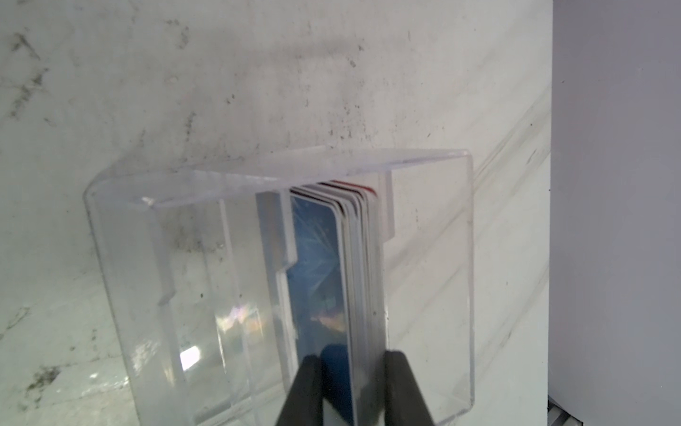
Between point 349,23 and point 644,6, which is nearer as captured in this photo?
point 349,23

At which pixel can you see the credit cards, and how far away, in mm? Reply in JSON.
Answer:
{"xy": [358, 257], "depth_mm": 76}

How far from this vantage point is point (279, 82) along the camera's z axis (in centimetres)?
13.6

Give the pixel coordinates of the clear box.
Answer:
(122, 281)

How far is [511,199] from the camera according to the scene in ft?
0.800

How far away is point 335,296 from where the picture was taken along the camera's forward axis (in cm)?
7.9

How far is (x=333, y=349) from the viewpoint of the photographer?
83 millimetres

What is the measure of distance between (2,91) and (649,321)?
1.548 feet

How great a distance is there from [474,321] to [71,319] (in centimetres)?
23.3

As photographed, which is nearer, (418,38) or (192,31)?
(192,31)

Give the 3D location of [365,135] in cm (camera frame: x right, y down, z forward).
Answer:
(1.3, -3.8, 16.4)

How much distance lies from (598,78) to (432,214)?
0.741 ft

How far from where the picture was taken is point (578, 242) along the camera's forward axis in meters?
0.334

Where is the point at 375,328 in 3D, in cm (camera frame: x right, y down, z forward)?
(0.9, 2.6, 8.1)

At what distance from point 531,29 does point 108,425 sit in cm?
31.7

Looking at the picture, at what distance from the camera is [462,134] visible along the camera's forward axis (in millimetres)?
203

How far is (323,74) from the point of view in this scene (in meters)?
0.146

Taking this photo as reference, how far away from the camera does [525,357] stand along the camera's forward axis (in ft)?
0.973

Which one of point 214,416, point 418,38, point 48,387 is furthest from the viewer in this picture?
point 418,38
